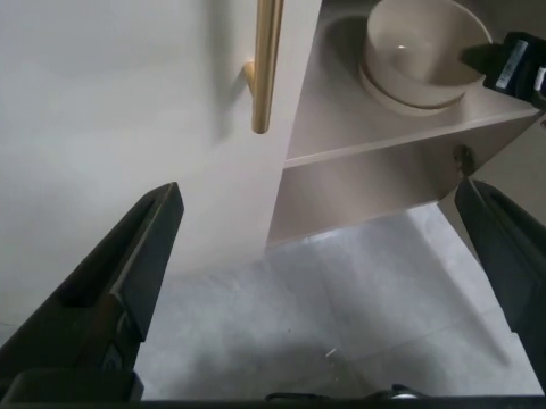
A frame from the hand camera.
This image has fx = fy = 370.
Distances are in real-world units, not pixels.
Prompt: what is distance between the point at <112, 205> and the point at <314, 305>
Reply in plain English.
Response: Straight-line distance, the point at <112, 205> to the point at <314, 305>: 19.8 inches.

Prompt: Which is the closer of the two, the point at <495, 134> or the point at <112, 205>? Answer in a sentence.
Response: Depth-wise, of the point at <495, 134> and the point at <112, 205>, the nearer is the point at <112, 205>.

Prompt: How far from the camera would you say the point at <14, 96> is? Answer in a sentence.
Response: The distance from the camera to the point at <14, 96> is 7.4 inches.

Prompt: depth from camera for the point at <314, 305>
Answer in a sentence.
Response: From the lens, the point at <314, 305> is about 28.6 inches away.

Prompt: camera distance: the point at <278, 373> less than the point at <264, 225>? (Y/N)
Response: N

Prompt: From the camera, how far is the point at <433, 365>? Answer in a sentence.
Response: Relative to the camera, the point at <433, 365> sits at a depth of 27.9 inches.

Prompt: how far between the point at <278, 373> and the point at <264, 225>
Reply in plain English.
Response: Straight-line distance, the point at <278, 373> to the point at <264, 225>: 12.9 inches.

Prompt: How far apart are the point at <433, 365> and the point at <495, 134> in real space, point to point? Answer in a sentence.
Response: The point at <433, 365> and the point at <495, 134> sit about 17.8 inches from each other.

